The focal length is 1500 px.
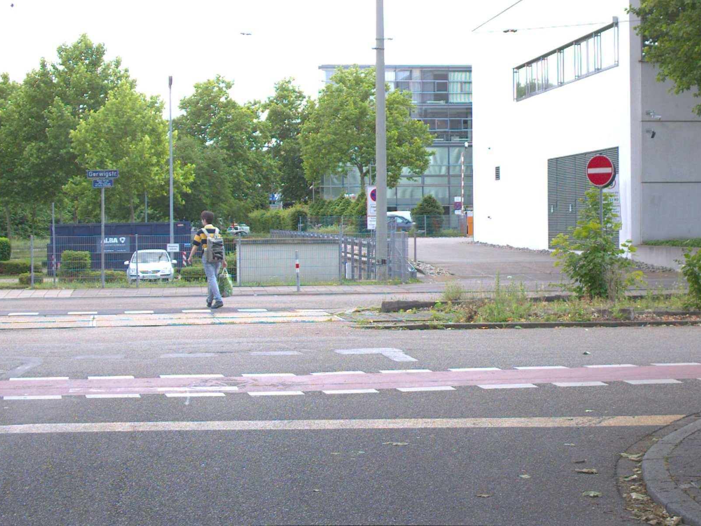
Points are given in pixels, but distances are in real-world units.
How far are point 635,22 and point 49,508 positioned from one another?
1599 inches

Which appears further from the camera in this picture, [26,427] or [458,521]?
[26,427]

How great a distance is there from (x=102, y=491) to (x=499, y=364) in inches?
316

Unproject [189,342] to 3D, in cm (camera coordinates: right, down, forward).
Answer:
(-207, 101, 1928)

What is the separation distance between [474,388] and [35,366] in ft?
16.1

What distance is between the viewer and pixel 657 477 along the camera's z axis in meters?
9.20

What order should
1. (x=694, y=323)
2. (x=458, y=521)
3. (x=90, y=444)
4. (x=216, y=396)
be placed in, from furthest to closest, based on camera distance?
(x=694, y=323)
(x=216, y=396)
(x=90, y=444)
(x=458, y=521)

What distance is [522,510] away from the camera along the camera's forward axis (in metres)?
8.17

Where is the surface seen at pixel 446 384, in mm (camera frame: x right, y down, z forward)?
(910, 1140, 14202)

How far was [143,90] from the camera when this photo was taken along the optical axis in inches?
3008

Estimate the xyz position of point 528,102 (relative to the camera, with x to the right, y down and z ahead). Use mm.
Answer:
(7180, -6438, 60449)

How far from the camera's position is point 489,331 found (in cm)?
2121

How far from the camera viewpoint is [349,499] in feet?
27.8

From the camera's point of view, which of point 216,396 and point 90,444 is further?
point 216,396

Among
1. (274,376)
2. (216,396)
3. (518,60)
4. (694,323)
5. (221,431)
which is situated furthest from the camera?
(518,60)

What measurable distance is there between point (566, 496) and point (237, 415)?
3.91m

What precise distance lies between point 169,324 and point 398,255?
618 inches

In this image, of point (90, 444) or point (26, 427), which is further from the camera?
point (26, 427)

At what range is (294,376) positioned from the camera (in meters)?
15.0

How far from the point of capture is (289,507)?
8.11 m

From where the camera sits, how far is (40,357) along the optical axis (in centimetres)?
1719

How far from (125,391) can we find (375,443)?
3857mm

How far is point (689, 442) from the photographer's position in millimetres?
10576
